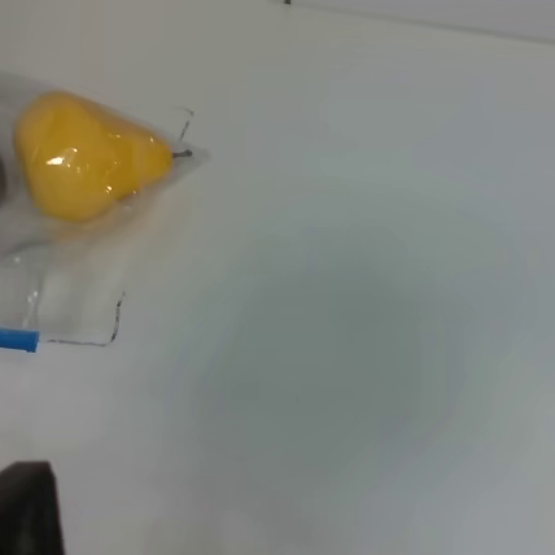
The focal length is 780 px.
Next, the distance between the yellow fruit at column 86, row 158 and the bag at column 31, row 171.
A) 2.2 centimetres
B) 1.4 centimetres
C) 0.9 centimetres
D) 3.4 centimetres

D)

width check, the yellow fruit vs 4 centimetres: is it wider
A) Yes
B) No

A)

Depth of the bag from the viewer?
A) 22.5 centimetres
B) 48.5 centimetres

B)

Depth of the yellow fruit from the viewer?
A) 26.6 centimetres
B) 48.6 centimetres

B)

